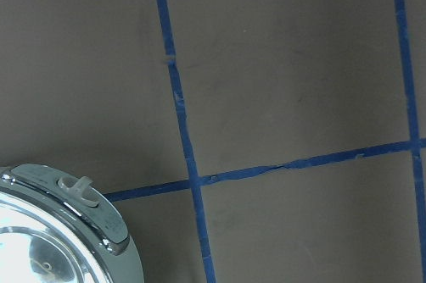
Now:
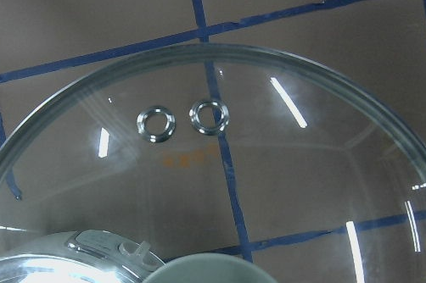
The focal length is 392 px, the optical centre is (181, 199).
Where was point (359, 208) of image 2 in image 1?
[309, 144]
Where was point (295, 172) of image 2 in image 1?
[247, 105]
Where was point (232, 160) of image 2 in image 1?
[183, 91]
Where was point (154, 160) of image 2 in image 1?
[100, 89]
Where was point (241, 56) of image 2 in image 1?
out of view
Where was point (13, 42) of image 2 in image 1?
out of view
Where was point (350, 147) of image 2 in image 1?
[303, 80]
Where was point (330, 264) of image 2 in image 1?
[278, 200]
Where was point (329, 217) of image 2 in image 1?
[279, 152]
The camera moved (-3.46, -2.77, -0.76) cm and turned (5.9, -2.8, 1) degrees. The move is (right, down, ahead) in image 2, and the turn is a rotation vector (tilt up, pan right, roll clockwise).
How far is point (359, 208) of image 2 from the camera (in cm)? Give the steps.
Match in image 1: (309, 144)
Lens distortion: small
Corrected for the turn = (309, 144) rotated by (-5.9, 2.8, -1) degrees = (329, 182)
Disparity in x = 329 - 359 = -30 px
Pixels from centre = 329 - 181 = 148 px
Depth = (focal length * move right - pixels from centre * move ahead) / disparity = (392 * (-3.46) - 148 * (-0.76)) / (-30) = (-1356.32 - (-112.48)) / (-30) = -1243.84 / (-30) = 41.5 cm
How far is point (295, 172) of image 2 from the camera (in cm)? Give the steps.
Match in image 1: (247, 105)
Lens distortion: small
Corrected for the turn = (247, 105) rotated by (-5.9, 2.8, -1) degrees = (264, 145)
Disparity in x = 264 - 295 = -31 px
Pixels from centre = 264 - 181 = 83 px
Depth = (focal length * move right - pixels from centre * move ahead) / disparity = (392 * (-3.46) - 83 * (-0.76)) / (-31) = (-1356.32 - (-63.08)) / (-31) = -1293.24 / (-31) = 41.7 cm
